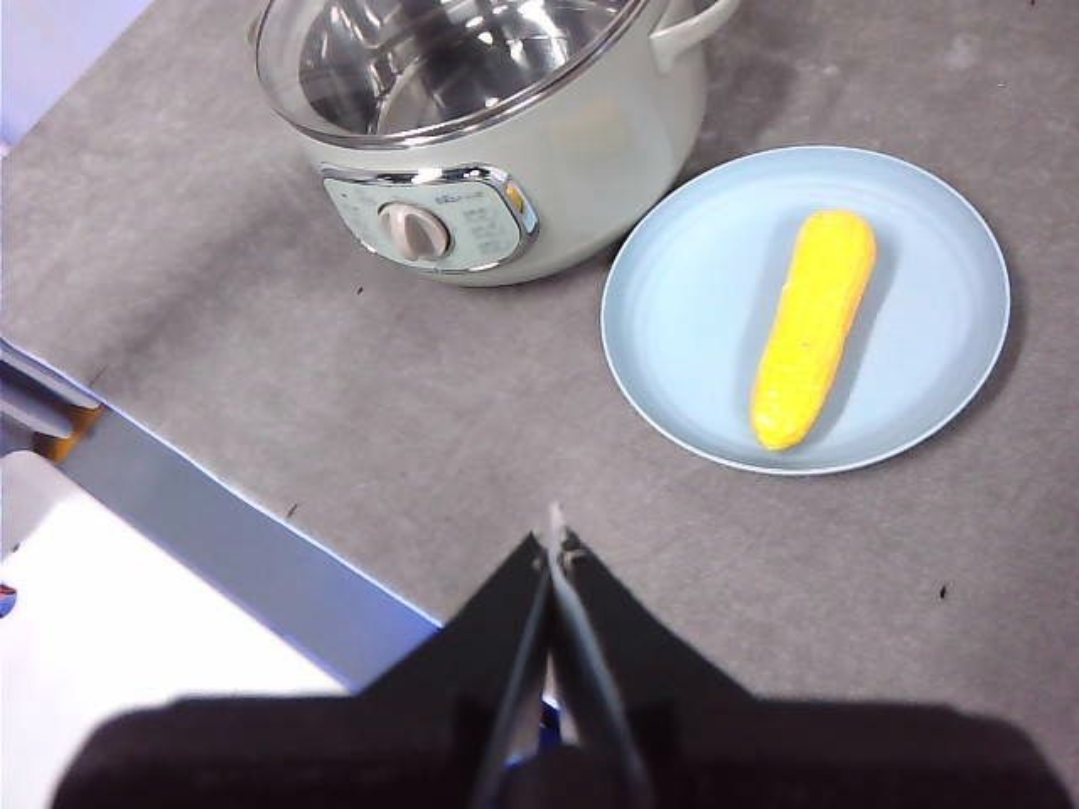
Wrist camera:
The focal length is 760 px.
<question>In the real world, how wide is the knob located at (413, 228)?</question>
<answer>The true width of the knob located at (413, 228) is 1.5 in.</answer>
